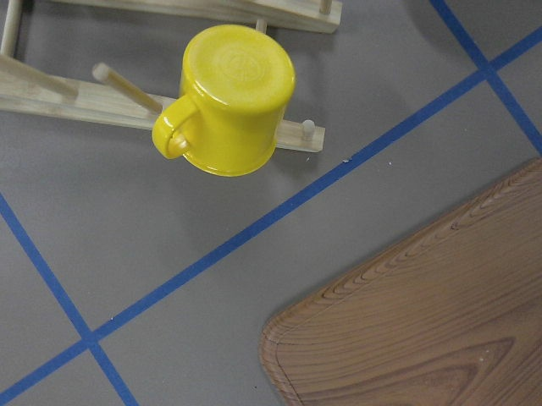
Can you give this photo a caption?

An upside-down yellow mug rests on a wooden peg rack above a grey surface marked with blue tape.

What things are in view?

A yellow mug, a pale wooden rack with pegs, a brown wood-grain board or tray, and blue tape lines on a grey surface.

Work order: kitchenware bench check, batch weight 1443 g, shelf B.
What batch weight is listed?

1443 g

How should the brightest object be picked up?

Gently, by its handle or sides.

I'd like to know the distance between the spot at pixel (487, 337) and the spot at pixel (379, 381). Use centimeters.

9.0

